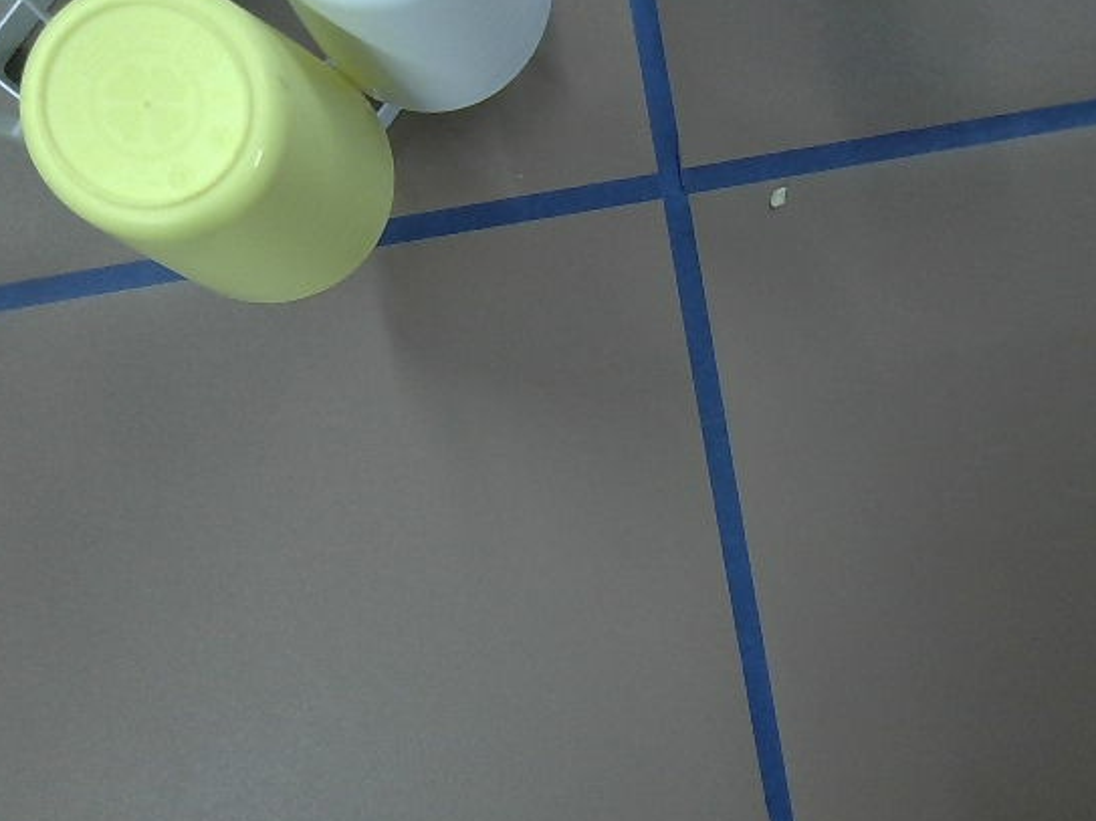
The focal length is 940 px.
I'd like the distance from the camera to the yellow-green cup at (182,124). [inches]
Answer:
7.9
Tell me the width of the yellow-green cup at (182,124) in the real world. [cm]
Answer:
5.8
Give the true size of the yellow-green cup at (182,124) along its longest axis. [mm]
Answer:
96
